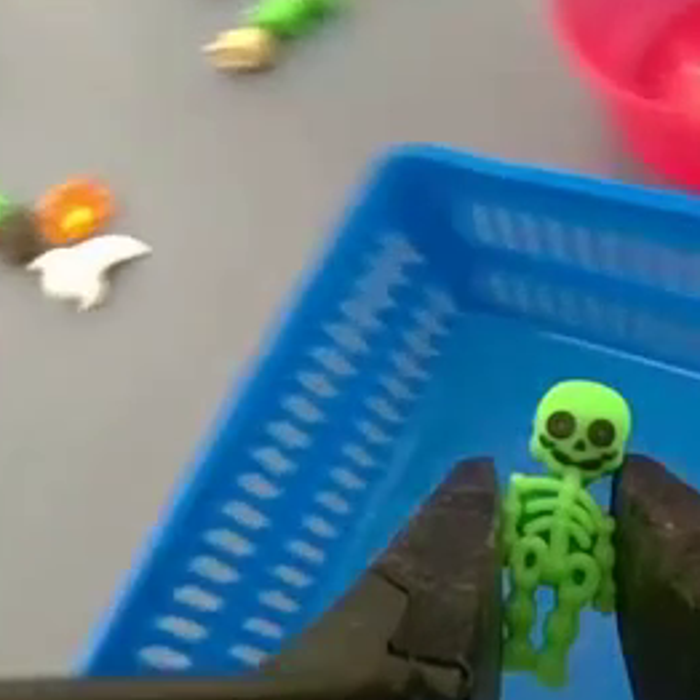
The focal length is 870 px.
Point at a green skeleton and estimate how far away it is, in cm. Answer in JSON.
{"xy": [562, 519], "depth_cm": 9.6}
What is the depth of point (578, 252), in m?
0.21
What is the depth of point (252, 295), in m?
0.29
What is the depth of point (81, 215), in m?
0.32
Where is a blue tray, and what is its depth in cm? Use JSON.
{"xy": [420, 420], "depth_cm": 24.2}
